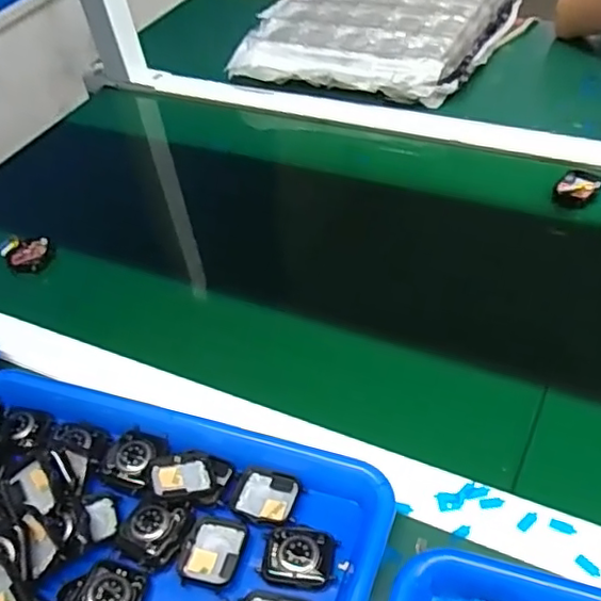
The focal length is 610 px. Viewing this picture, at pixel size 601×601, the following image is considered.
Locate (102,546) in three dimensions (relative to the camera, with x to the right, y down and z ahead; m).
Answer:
(-0.125, 0.160, 0.372)

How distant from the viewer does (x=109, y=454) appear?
421mm

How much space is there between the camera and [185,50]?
967 millimetres

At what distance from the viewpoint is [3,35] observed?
1377 mm

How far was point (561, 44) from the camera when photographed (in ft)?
2.696

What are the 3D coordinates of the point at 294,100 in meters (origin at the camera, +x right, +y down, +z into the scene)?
(-0.004, -0.236, 0.818)

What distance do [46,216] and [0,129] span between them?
0.687m

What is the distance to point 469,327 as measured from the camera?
130.7 centimetres

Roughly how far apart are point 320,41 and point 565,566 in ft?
2.130

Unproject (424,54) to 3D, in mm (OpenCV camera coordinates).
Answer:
(142, -261, 735)

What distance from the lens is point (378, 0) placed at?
0.842m

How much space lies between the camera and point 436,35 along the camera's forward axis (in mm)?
767

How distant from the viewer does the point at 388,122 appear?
29.81 inches

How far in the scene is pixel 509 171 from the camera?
636 millimetres
